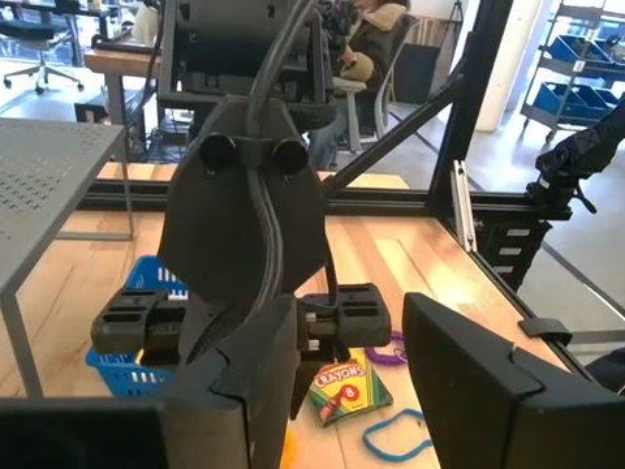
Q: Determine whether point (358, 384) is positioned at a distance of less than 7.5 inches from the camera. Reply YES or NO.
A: NO
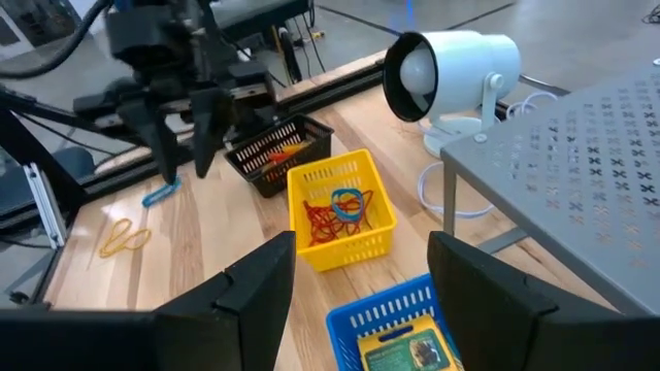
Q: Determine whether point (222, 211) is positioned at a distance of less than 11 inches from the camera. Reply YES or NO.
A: NO
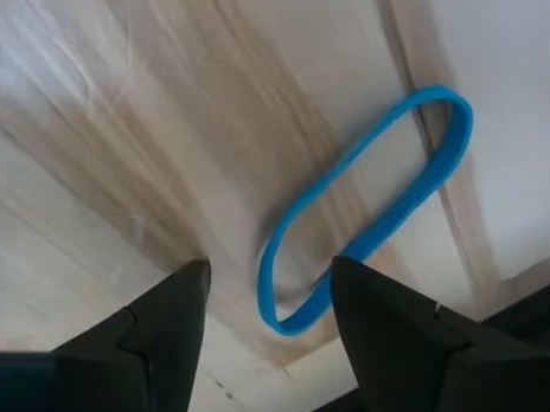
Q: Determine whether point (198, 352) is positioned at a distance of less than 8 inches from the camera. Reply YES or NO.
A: YES
